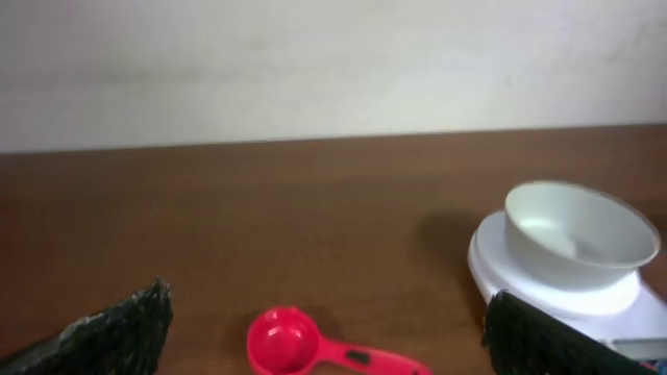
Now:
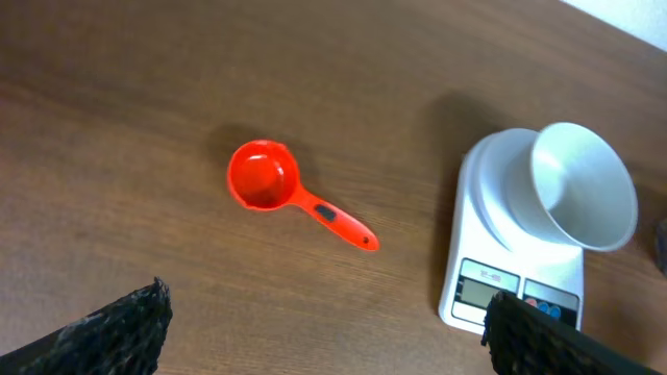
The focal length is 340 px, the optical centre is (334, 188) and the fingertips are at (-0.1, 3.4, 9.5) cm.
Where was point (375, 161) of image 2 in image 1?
[388, 294]
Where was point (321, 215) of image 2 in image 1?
[354, 361]
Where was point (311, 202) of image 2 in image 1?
[339, 351]
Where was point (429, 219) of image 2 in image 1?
[469, 327]
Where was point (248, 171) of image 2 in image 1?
[268, 347]
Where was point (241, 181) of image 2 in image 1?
[264, 360]
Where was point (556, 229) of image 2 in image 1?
[588, 268]
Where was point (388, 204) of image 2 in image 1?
[419, 329]
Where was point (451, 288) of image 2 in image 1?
out of view
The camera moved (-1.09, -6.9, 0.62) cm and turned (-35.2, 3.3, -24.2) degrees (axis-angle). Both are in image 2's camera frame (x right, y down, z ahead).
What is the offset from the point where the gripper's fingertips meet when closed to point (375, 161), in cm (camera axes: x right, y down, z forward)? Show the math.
Match in image 1: (388, 294)
Lens distortion: small
Without the rotation = (388, 294) rotated by (35.2, -3.3, 24.2) degrees = (365, 93)
Disparity in y = 93 - 161 = -68 px
Pixels from centre = 93 - 188 = -95 px
Depth = (focal length · move down - pixels from centre · move ahead) / disparity = (340 · (-6.9) - (-95) · 0.62) / (-68) = (-2346 - (-58.9)) / (-68) = -2287.1 / (-68) = 33.6 cm
Right of the camera = (x - centre x) · depth / focal length = (375 - 334) · 33.6 / 340 = 4.1 cm
Down from the camera = (y - centre y) · depth / focal length = (161 - 188) · 33.6 / 340 = -2.7 cm
From the fingertips = (right, down, depth) - fingertips = (4.1, -2.7, 33.6) - (-0.1, 3.4, 9.5) = (4.2, -6.1, 24.1) cm
Between the fingers? no
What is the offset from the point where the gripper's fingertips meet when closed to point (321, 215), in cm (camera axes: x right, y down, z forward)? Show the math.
Match in image 1: (354, 361)
Lens distortion: small
Without the rotation = (354, 361) rotated by (35.2, -3.3, 24.2) degrees = (310, 134)
Disparity in y = 134 - 215 = -81 px
Pixels from centre = 134 - 188 = -54 px
Depth = (focal length · move down - pixels from centre · move ahead) / disparity = (340 · (-6.9) - (-54) · 0.62) / (-81) = (-2346 - (-33.48)) / (-81) = -2312.52 / (-81) = 28.5 cm
Right of the camera = (x - centre x) · depth / focal length = (321 - 334) · 28.5 / 340 = -1.1 cm
Down from the camera = (y - centre y) · depth / focal length = (215 - 188) · 28.5 / 340 = 2.3 cm
From the fingertips = (right, down, depth) - fingertips = (-1.1, 2.3, 28.5) - (-0.1, 3.4, 9.5) = (-1.0, -1.1, 19.0) cm
Between the fingers? no
